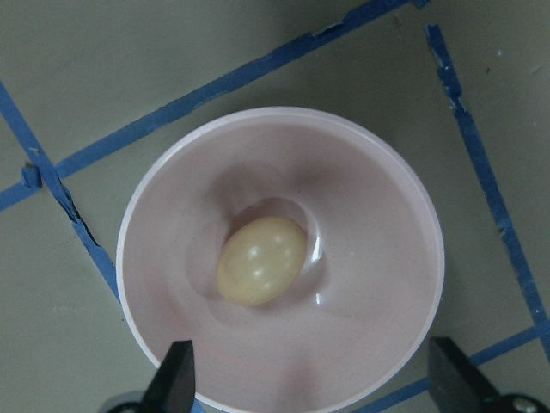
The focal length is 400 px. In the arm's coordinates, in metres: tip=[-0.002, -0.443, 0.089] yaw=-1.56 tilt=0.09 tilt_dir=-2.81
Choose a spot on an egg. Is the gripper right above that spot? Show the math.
Egg: pixel (262, 257)
Spot straight below the gripper: (293, 274)
Error right in the image ≈ -0.019 m
Error up in the image ≈ 0.021 m
Image right, in the arm's axes = (cos(yaw), sin(yaw)) = (cos(-1.56), sin(-1.56)) = (0.011, -1.000)
Image up, in the arm's axes = (-sin(yaw), cos(yaw)) = (1.000, 0.011)
Move = error right * image right + error up * image up = -0.019 * (0.011, -1.000) + 0.021 * (1.000, 0.011) = (0.021, 0.019) m
Target = tip + move = (-0.002, -0.443) + (0.021, 0.019) = (0.019, -0.424) m
Distance to move = sqrt(0.021^2 + 0.019^2) = 0.028 m
Lined up (within 0.02 m)? 0.028 >= 0.02, so no
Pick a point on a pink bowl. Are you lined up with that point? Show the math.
Pink bowl: pixel (321, 346)
Spot straight below the gripper: (293, 274)
Error right in the image ≈ 0.014 m
Error up in the image ≈ -0.031 m
Image right, in the arm's axes = (cos(yaw), sin(yaw)) = (cos(-1.56), sin(-1.56)) = (0.011, -1.000)
Image up, in the arm's axes = (-sin(yaw), cos(yaw)) = (1.000, 0.011)
Move = error right * image right + error up * image up = 0.014 * (0.011, -1.000) + (-0.031) * (1.000, 0.011) = (-0.031, -0.014) m
Target = tip + move = (-0.002, -0.443) + (-0.031, -0.014) = (-0.033, -0.457) m
Distance to move = sqrt((-0.031)^2 + (-0.014)^2) = 0.034 m
Lined up (within 0.02 m)? 0.034 >= 0.02, so no
